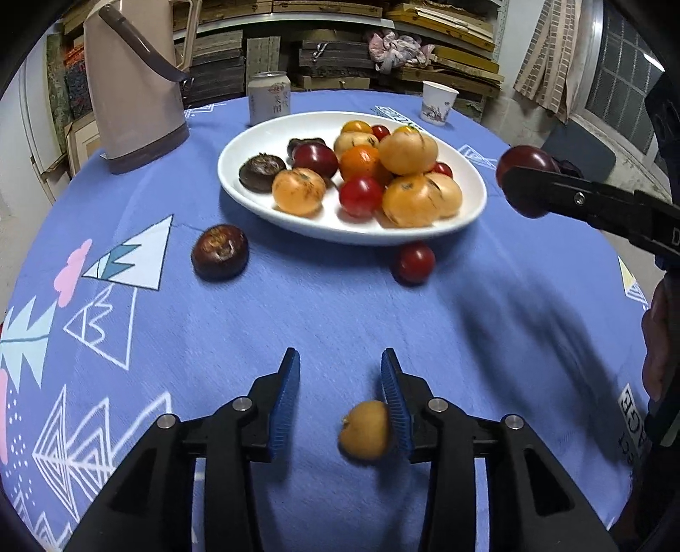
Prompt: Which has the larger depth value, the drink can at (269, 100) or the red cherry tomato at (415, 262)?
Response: the drink can

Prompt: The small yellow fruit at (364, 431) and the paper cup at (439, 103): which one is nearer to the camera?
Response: the small yellow fruit

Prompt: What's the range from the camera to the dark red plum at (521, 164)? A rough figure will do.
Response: 9 centimeters

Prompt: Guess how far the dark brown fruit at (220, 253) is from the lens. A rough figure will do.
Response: 15 centimeters

